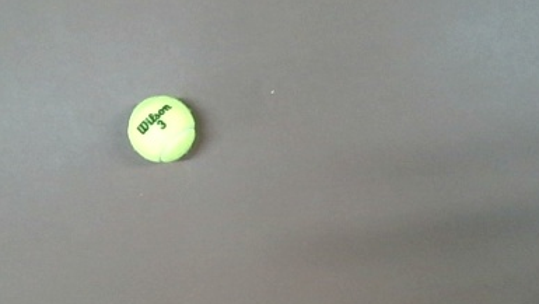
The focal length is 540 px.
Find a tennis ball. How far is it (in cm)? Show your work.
Location: (161, 121)
Edge pixels: (128, 128), (195, 128)
Span in the image = 195 - 128 = 67 px
True span ~ 6.8 cm
Depth = focal length * true span / span in the image = 540 * 6.8 / 67 = 54.8 cm
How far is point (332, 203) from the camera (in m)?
0.60
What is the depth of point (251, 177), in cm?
60.1
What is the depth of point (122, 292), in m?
0.63
